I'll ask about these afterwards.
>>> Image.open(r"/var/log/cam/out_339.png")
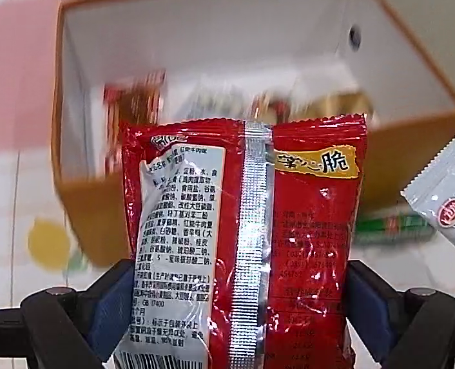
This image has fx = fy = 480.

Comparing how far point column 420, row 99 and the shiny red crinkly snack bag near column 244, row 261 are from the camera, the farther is point column 420, row 99.
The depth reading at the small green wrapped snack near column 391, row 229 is 359 mm.
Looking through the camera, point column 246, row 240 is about 131 mm away.
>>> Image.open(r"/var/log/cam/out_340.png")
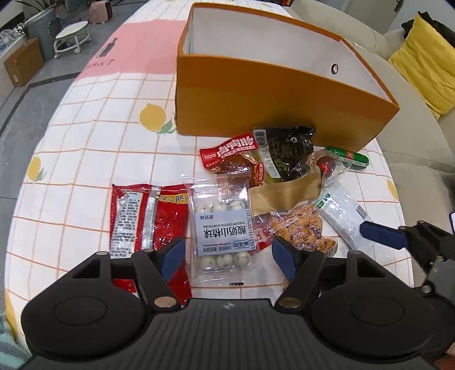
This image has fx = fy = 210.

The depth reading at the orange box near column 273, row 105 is 210 mm.
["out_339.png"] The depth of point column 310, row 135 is 145 mm.
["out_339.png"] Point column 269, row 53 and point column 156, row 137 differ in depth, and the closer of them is point column 156, row 137.
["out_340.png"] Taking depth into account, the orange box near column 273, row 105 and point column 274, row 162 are 69 mm apart.
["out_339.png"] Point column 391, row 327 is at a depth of 99 mm.
